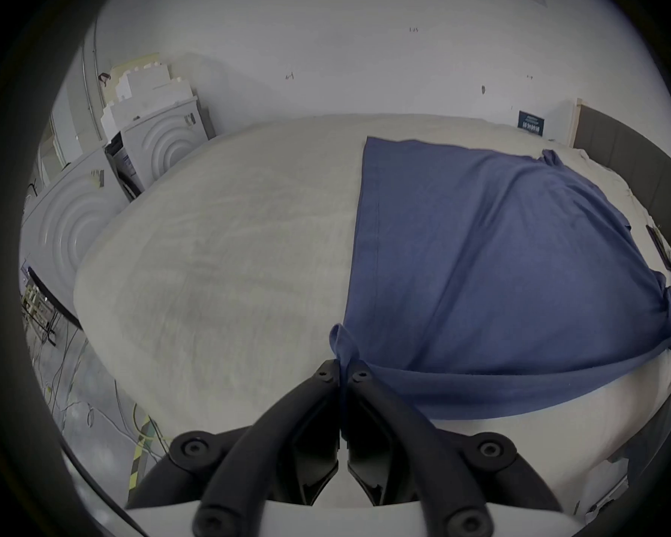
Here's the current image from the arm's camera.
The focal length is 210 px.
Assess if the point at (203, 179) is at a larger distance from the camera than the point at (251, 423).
yep
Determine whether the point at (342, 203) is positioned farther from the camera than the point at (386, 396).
yep
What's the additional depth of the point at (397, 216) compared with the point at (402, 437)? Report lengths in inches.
6.6 inches
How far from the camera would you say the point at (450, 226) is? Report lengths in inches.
7.6 inches
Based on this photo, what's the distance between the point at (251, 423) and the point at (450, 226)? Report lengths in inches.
9.5 inches
